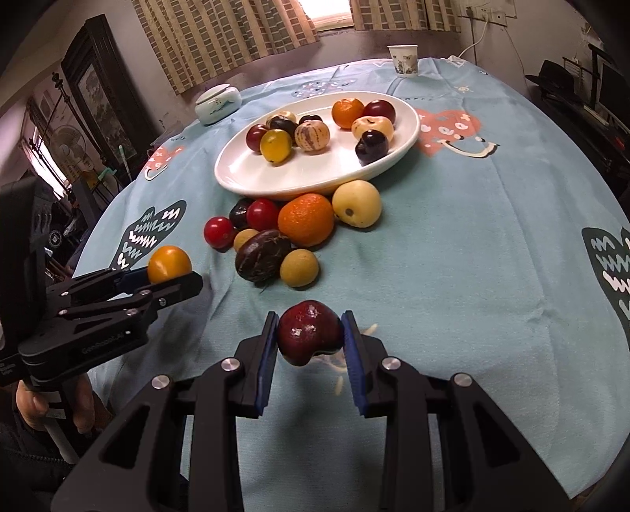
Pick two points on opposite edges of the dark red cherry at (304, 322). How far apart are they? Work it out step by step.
Physical size ≈ 2.7 cm
Endpoints: (297, 303), (318, 355)
Size in pixels = √((318 - 297)² + (355 - 303)²) = 56 px
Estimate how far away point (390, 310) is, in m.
0.145
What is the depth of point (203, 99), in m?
0.499
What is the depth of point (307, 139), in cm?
24.9
